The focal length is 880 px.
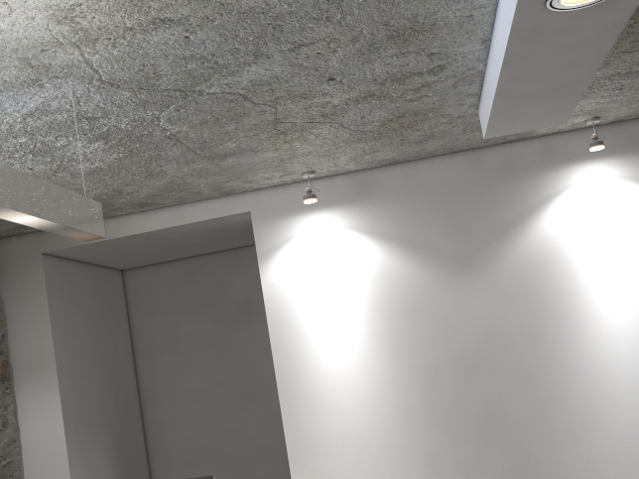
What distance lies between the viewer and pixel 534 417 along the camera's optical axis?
472cm

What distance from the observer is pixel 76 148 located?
3.59m

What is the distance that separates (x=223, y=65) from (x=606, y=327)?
2778 mm

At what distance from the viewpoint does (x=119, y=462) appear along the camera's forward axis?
5.80m

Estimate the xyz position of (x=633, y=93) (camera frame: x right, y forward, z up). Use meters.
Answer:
(1.48, 4.26, 0.69)

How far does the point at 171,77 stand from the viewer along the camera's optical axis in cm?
295

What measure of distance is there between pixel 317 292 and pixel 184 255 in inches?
67.2

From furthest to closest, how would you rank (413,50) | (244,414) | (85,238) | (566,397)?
(244,414)
(566,397)
(413,50)
(85,238)

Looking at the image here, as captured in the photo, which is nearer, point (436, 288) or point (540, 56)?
point (540, 56)

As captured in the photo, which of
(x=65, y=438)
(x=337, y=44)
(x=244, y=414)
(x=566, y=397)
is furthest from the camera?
(x=244, y=414)

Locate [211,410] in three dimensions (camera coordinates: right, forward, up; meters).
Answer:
(-0.78, 6.33, -1.24)

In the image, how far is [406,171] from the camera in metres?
4.96

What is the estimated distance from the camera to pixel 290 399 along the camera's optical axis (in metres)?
4.90

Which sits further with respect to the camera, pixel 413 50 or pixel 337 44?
pixel 413 50

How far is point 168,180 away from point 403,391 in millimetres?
1710

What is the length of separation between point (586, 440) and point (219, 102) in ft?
9.00

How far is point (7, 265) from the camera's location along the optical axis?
5.21 m

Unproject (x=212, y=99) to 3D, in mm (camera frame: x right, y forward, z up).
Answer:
(-395, 3264, 517)

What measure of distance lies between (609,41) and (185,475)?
14.9 feet

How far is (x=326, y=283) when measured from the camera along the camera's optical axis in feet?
16.2

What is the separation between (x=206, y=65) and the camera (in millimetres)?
2898

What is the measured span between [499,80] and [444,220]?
1808mm
